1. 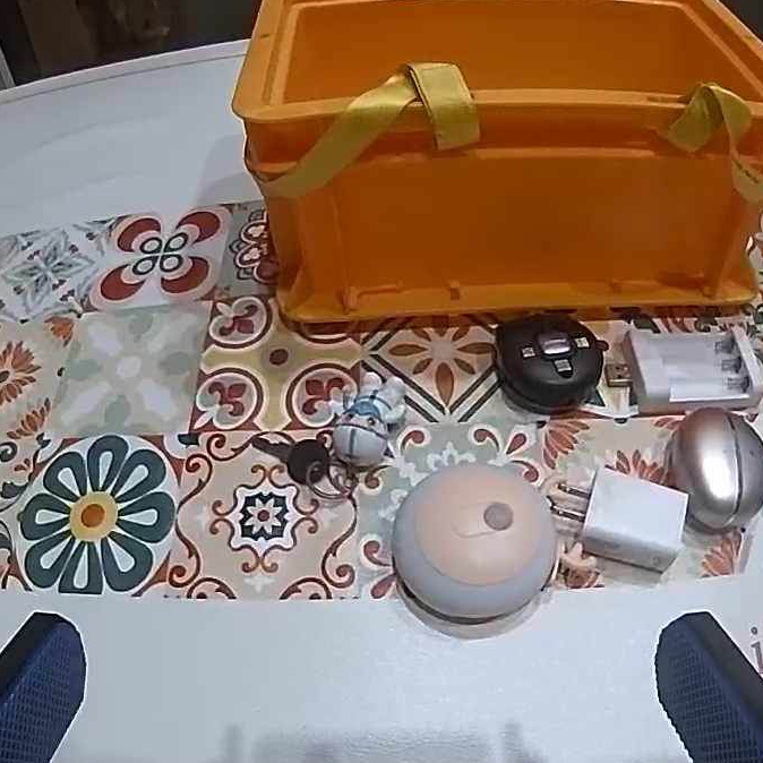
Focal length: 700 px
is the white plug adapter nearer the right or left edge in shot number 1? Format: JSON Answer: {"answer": "right"}
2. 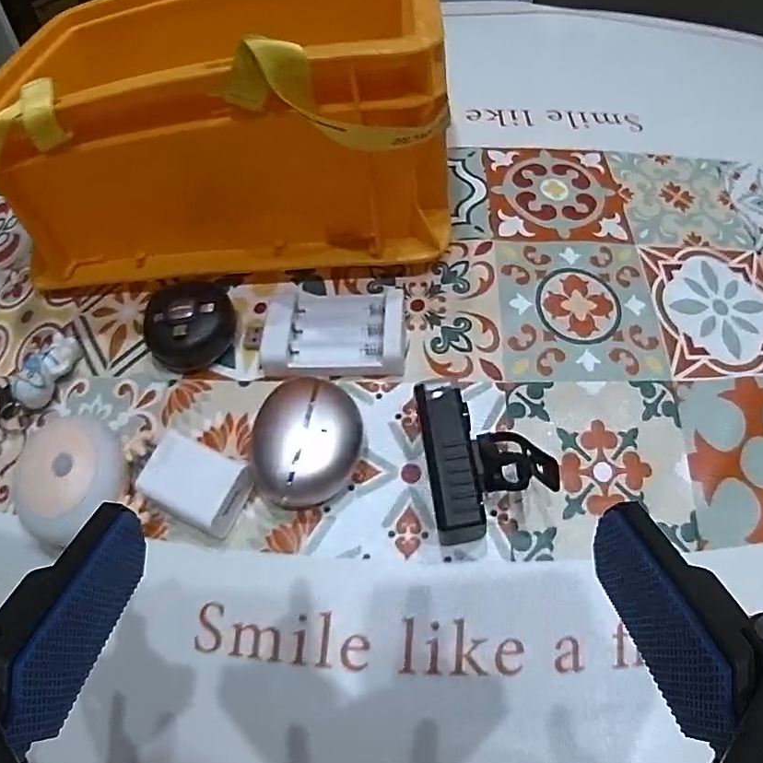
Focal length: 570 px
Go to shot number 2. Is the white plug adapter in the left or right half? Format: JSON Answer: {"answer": "left"}
